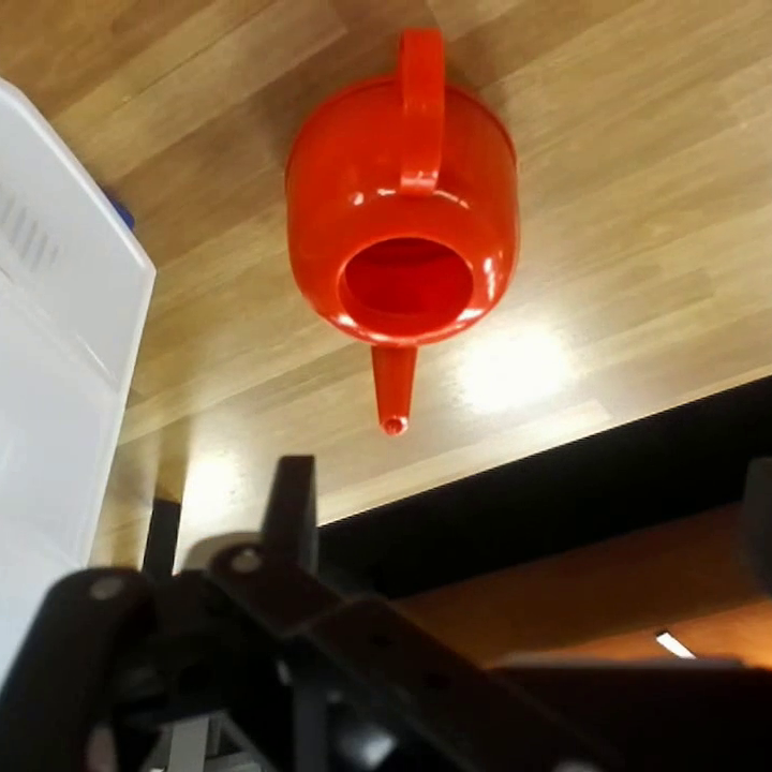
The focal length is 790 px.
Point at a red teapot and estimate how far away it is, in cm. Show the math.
Location: (344, 216)
Opposite edges: (301, 292), (517, 164)
Size in pixels = √((517 − 301)² + (292 − 164)²) = 251 px
Actual size ≈ 11.3 cm
Distance from the camera = focal length × actual size ÷ size in pixels = 790 × 11.3 ÷ 251 = 35.6 cm
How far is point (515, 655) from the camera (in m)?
2.07
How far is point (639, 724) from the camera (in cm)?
8.7
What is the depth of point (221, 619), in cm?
11.1
